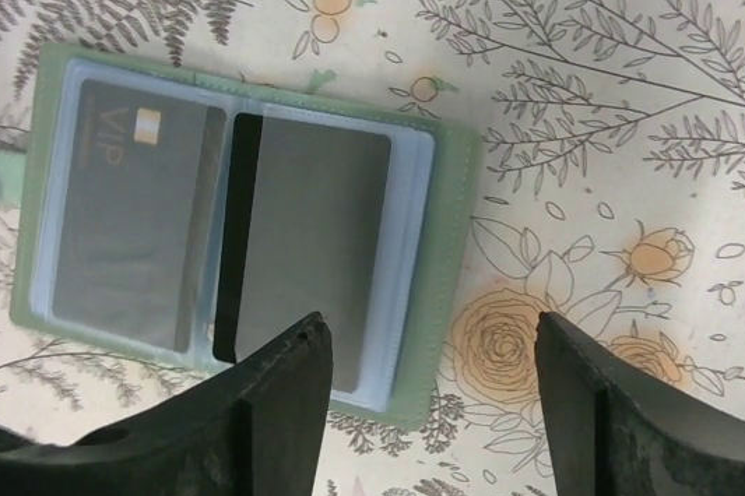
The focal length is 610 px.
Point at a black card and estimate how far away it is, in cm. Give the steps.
Location: (144, 171)
Endpoints: (115, 333), (156, 93)
Apparent size = sqrt((156 - 115)^2 + (333 - 93)^2) = 243 px
Physical size: about 8.5 cm
Depth = focal length * physical size / apparent size = 610 * 8.5 / 243 = 21.3 cm
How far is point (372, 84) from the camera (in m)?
0.198
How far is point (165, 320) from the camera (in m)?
0.210
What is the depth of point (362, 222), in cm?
19.5
